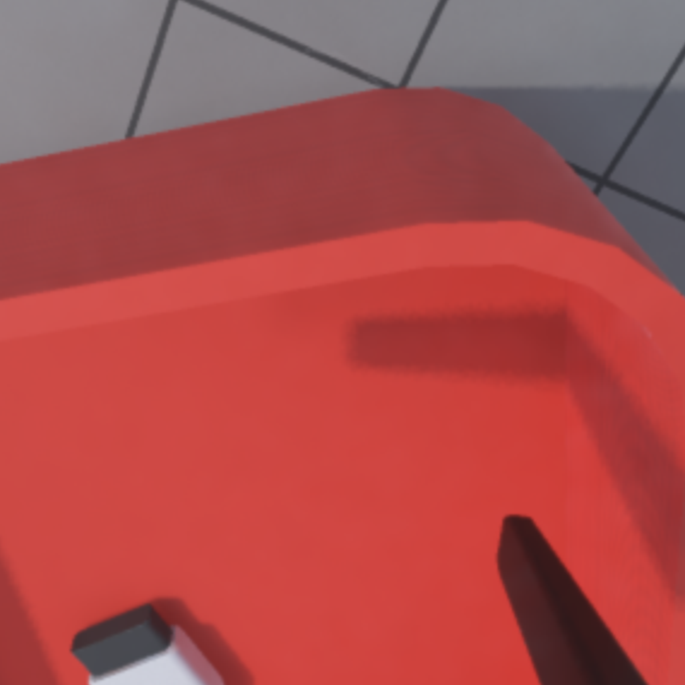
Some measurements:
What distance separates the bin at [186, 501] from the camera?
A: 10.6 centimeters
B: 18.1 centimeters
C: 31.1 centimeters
B: 18.1 centimeters
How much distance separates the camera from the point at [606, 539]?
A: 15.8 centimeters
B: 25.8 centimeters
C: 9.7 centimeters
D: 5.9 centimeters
A: 15.8 centimeters
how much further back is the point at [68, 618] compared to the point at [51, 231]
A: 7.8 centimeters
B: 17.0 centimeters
A: 7.8 centimeters
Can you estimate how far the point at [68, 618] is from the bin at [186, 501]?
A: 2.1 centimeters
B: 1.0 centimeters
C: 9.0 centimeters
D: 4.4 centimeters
D: 4.4 centimeters
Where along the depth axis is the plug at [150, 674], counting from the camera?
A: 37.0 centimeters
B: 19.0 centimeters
B: 19.0 centimeters
